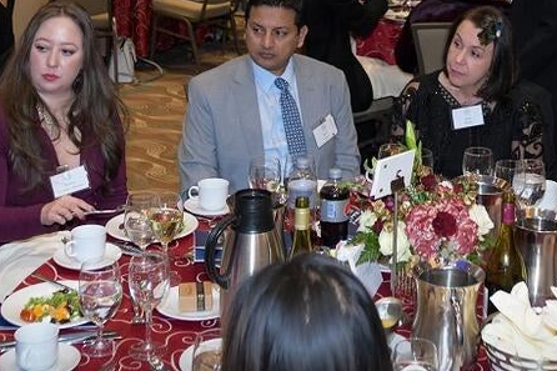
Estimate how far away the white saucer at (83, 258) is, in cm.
288.9
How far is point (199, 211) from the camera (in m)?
3.285
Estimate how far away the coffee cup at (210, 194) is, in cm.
329.3
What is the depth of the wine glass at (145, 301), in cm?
244.7
